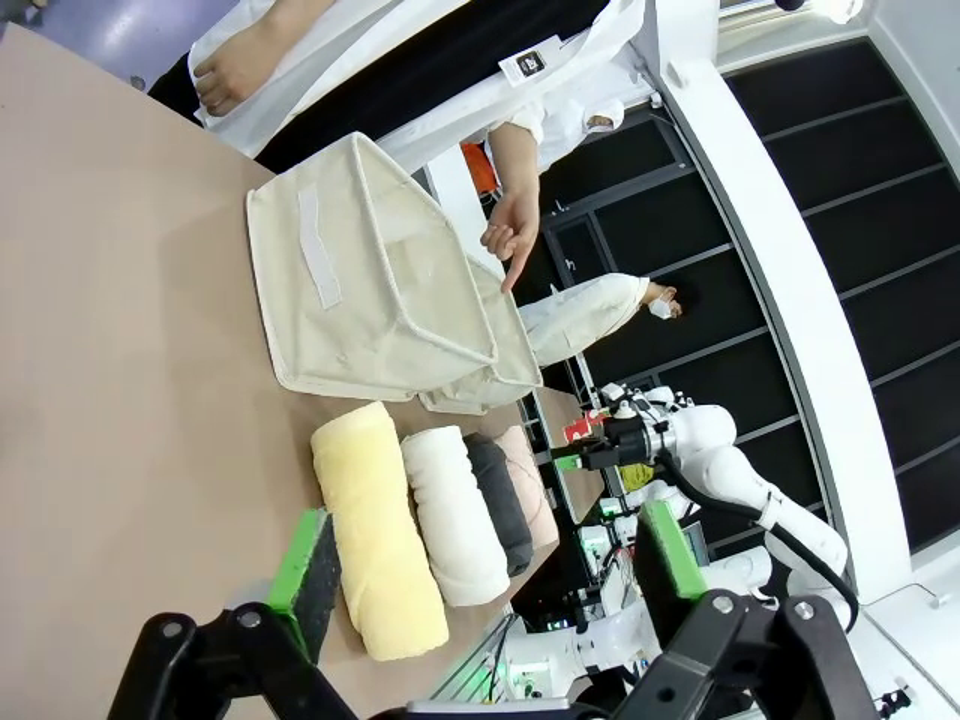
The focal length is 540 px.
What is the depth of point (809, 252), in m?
3.876
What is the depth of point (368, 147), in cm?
51.6
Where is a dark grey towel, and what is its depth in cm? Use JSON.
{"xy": [488, 461], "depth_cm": 76.2}
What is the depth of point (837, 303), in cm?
375.0
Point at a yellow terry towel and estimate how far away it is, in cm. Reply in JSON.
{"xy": [392, 591], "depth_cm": 41.8}
